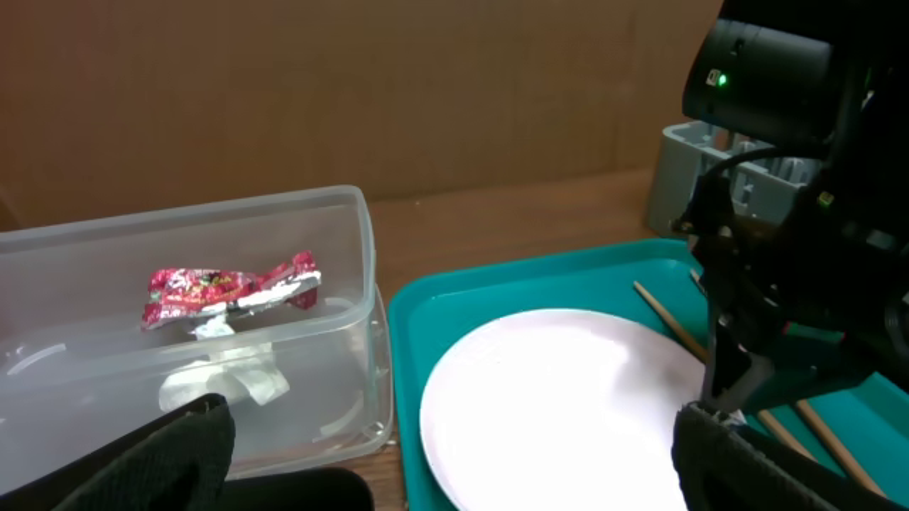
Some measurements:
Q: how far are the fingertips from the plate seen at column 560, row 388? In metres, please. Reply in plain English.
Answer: The Euclidean distance from the gripper fingertips to the plate seen at column 560, row 388 is 0.232 metres.
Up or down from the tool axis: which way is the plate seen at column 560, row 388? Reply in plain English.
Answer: In the tool frame, the vertical direction toward the plate seen at column 560, row 388 is down.
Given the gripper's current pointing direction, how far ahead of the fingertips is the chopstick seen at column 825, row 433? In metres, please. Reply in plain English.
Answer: In the pointing direction, the distance still to close between the jaws and the chopstick seen at column 825, row 433 is 0.123 metres.
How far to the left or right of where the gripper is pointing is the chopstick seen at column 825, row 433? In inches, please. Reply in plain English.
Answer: The left/right gap between the gripper fingers and the chopstick seen at column 825, row 433 measures 8.5 inches to the right.
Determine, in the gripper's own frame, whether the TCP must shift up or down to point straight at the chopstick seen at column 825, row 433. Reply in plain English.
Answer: In the tool frame, pointing straight at the chopstick seen at column 825, row 433 requires the gripper to move down.
